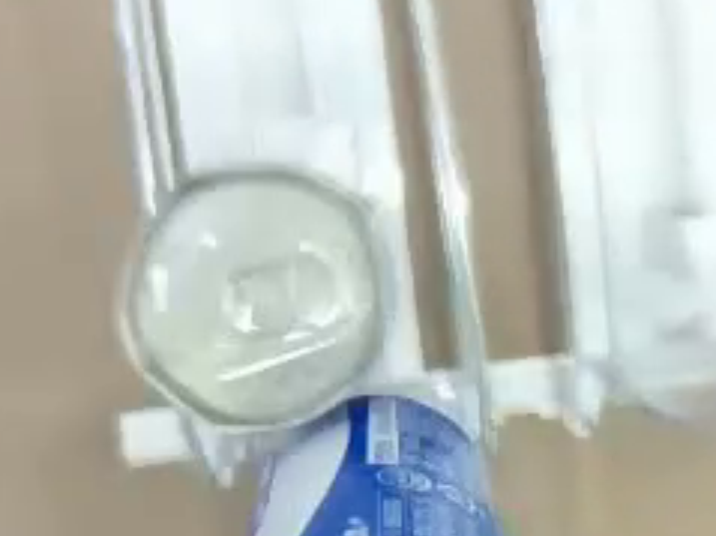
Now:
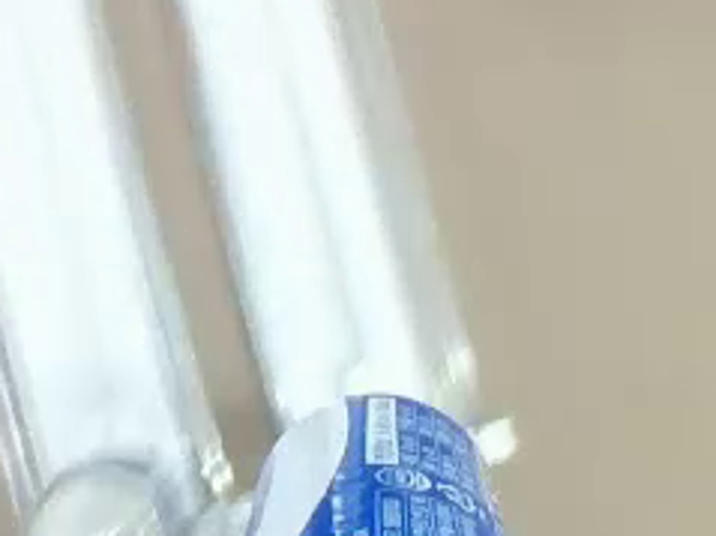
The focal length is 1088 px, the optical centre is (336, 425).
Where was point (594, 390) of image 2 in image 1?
out of view
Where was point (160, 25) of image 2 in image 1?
out of view
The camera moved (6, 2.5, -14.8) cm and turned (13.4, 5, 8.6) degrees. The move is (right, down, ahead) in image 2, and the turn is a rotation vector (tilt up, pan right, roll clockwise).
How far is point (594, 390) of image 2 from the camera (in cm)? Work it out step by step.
Same point in image 1: out of view, so can't triangulate
Depth ~ 52.1 cm
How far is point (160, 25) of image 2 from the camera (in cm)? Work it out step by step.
Same point in image 1: out of view, so can't triangulate
Depth ~ 49.5 cm
